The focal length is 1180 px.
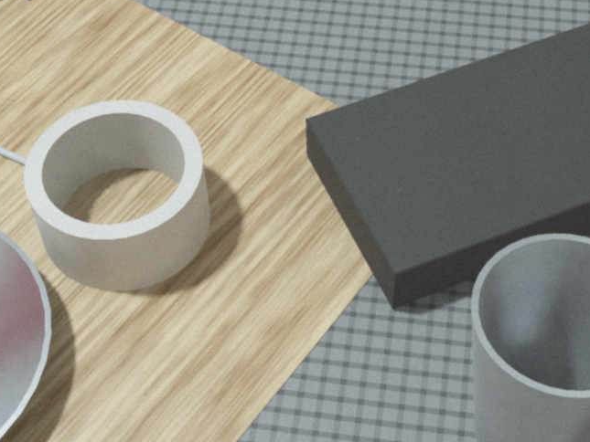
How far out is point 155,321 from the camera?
2.042 feet

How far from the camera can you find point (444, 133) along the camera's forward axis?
2.130 feet

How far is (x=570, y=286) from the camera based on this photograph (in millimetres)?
536

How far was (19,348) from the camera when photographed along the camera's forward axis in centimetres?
59.8

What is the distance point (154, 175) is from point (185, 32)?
117 mm

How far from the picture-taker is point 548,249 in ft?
1.70

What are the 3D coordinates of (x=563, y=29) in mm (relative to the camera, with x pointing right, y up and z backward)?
(168, 120, -743)

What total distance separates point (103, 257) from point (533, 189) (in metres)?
0.23

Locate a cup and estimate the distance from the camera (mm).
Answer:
[554, 340], 566 mm

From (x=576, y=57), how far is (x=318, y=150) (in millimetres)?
160

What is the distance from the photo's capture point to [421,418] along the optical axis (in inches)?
23.08

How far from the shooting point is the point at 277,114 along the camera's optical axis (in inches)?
27.80

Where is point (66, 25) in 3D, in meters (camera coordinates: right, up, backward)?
(-0.147, 0.126, -0.756)

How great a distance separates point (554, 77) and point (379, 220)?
0.470ft

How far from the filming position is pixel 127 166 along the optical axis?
684 millimetres
